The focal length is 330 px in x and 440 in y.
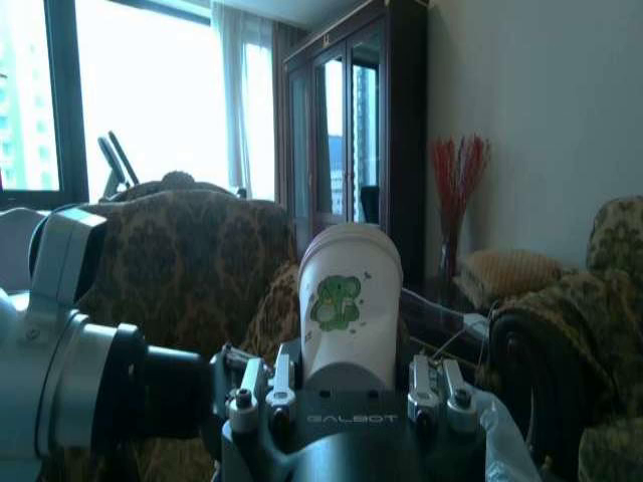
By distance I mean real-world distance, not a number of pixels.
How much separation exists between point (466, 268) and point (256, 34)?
2.877 metres

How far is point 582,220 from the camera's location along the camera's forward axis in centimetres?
177.7

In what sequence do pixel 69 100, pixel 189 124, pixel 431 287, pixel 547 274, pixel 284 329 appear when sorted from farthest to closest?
pixel 189 124 > pixel 69 100 > pixel 431 287 > pixel 547 274 > pixel 284 329

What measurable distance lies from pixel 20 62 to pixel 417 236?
10.976 ft

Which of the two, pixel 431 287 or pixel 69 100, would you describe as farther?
pixel 69 100

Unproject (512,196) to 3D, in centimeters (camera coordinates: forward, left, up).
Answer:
(207.2, -119.8, 23.5)

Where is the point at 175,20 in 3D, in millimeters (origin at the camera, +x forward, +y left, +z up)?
(3207, 1477, 1665)

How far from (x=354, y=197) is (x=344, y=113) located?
535mm

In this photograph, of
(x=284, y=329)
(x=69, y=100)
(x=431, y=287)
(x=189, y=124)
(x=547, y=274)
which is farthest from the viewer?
(x=189, y=124)

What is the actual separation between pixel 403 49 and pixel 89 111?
2719mm

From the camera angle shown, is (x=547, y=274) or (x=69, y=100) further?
(x=69, y=100)

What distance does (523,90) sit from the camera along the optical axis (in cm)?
198.7

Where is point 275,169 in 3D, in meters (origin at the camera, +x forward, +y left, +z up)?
(3.636, 0.545, 0.637)

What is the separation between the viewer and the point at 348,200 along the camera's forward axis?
2748mm

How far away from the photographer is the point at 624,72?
161.5cm

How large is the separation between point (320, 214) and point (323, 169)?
1.070ft

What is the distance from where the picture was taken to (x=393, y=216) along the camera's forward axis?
2440mm

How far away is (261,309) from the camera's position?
4.552 feet

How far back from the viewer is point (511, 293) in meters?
1.568

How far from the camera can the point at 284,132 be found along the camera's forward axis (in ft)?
11.883

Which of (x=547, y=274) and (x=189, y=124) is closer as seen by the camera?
(x=547, y=274)

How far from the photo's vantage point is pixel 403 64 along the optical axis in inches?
93.62

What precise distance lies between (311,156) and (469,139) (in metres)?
1.487
